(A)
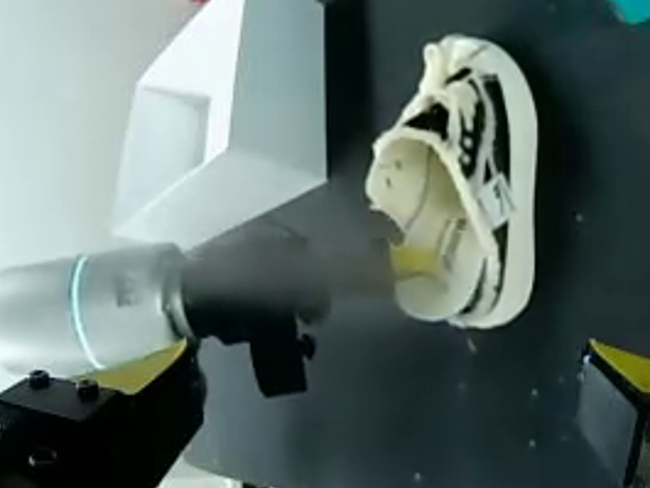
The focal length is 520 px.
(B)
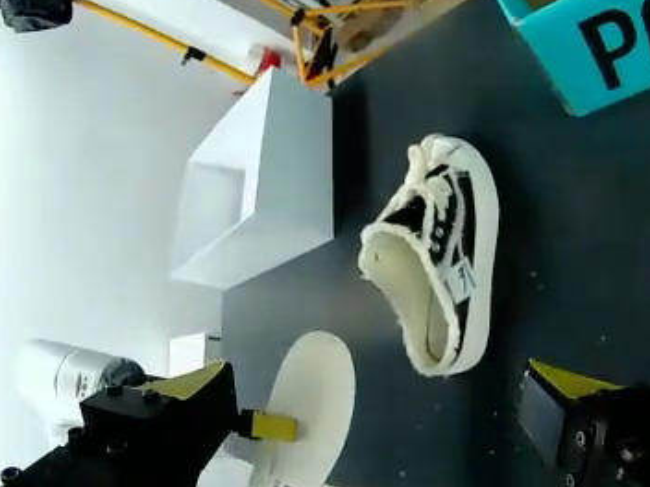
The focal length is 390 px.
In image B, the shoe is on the right.
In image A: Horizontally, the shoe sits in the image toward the right.
